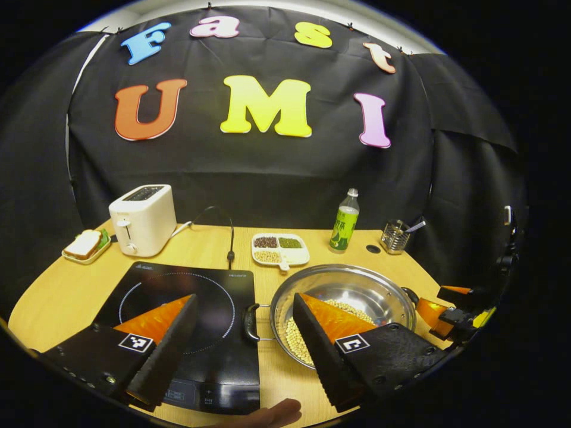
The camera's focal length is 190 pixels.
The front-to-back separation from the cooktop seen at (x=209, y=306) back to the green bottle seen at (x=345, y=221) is 0.248 m.
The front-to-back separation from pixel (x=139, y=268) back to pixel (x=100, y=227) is 0.149 m.
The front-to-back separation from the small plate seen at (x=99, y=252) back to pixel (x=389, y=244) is 0.231 m.
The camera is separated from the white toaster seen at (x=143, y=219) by 0.339 m.
